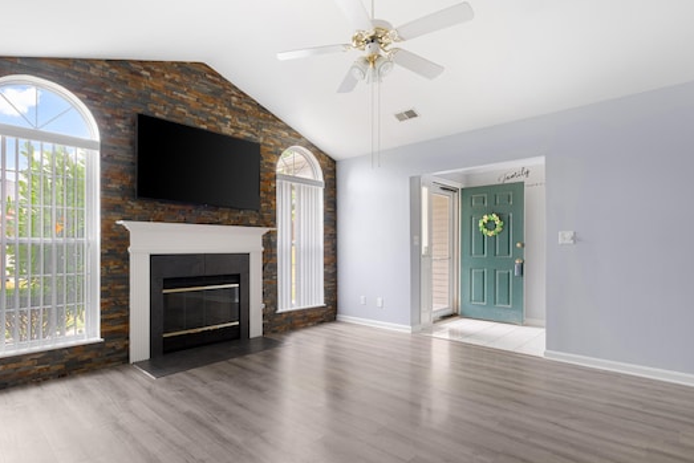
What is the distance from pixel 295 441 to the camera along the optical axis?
92.3 inches

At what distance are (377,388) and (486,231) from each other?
12.7 feet

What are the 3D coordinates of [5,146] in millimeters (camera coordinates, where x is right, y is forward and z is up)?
(-2965, 3244, 737)

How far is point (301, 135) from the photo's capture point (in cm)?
573

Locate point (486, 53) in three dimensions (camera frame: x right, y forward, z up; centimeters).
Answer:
(122, 361, 157)

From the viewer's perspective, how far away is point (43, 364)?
10.8 feet

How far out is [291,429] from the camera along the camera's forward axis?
2494 millimetres

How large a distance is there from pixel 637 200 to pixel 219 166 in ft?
14.1

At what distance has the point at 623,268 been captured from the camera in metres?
3.83

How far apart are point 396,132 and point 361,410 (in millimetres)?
3571

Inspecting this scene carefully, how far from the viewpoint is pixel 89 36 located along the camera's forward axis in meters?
3.25

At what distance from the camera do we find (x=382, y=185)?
18.7 feet

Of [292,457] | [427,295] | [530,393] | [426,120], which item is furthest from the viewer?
[427,295]

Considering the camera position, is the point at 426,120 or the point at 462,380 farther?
the point at 426,120

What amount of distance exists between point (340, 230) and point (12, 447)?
4.65 m

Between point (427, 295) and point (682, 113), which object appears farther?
point (427, 295)

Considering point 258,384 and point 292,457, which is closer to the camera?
point 292,457

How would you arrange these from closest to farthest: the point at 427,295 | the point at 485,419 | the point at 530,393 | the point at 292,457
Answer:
the point at 292,457 → the point at 485,419 → the point at 530,393 → the point at 427,295

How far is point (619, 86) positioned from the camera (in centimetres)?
379

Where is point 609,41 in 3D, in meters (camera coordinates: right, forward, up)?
(2.08, 3.31, 1.50)

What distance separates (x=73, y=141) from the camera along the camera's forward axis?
3.59m

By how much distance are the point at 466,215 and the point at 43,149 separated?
5.74 m

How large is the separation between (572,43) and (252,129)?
354 centimetres
